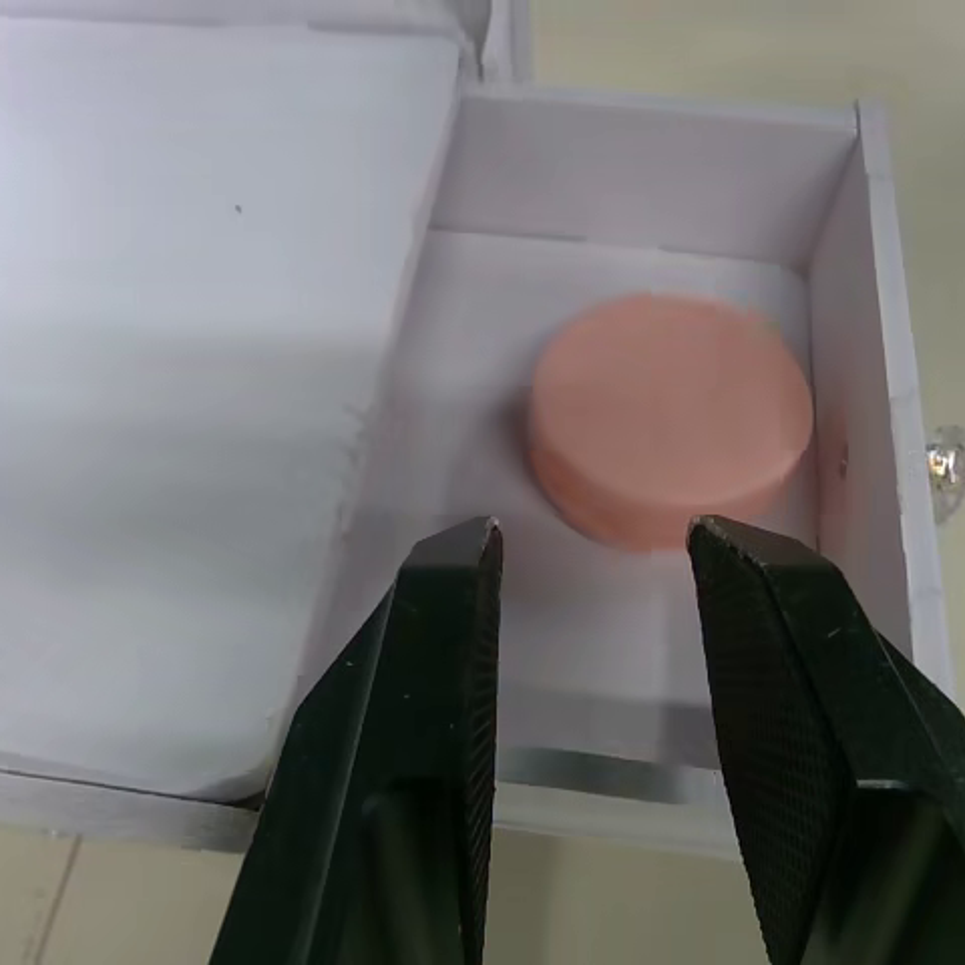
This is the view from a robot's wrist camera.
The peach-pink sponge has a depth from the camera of 14.5 centimeters.
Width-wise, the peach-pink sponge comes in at 5.2 centimeters.
